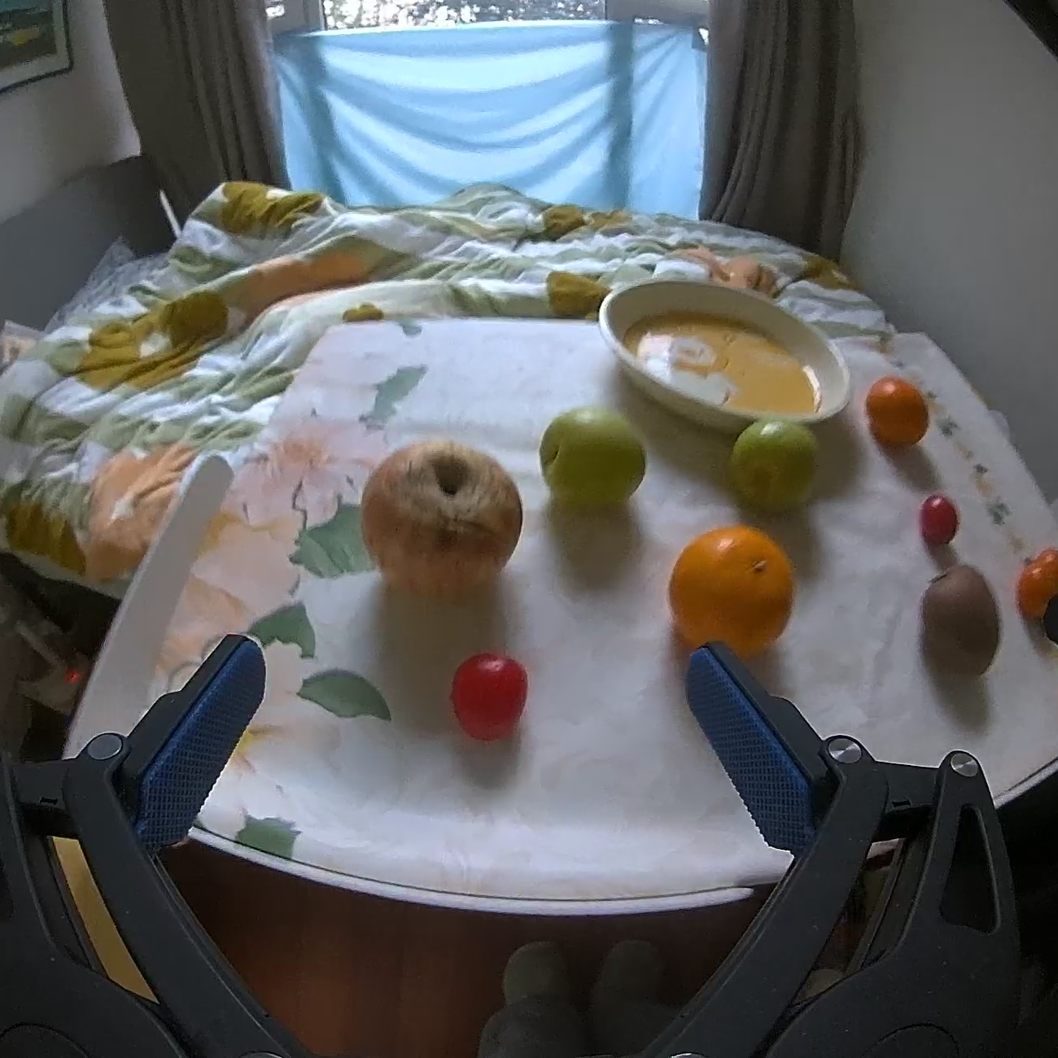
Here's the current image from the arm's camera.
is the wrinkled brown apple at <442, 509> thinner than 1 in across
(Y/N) N
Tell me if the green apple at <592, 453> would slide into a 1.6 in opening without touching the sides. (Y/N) N
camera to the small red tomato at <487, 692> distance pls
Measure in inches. 7.1 in
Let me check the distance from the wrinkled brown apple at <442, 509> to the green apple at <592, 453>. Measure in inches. 3.2 in
